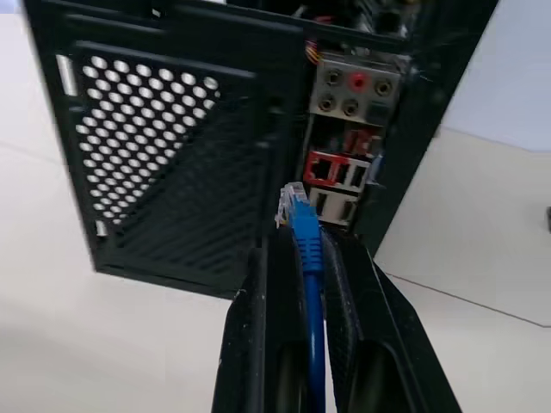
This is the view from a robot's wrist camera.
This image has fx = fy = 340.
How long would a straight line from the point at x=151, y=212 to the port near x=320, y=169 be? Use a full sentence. The segment joining the point at x=151, y=212 and the port near x=320, y=169 has a length of 11.0 cm.
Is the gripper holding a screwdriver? No, it isn't.
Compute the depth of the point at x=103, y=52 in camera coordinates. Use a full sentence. The photo places the point at x=103, y=52 at a depth of 15.6 cm.
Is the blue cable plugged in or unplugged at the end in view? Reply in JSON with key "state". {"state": "unplugged"}
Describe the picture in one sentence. A black gripper holds a blue network cable with a clear plug in front of a black computer case with a panel of ports, on a white surface.
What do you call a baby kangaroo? A joey
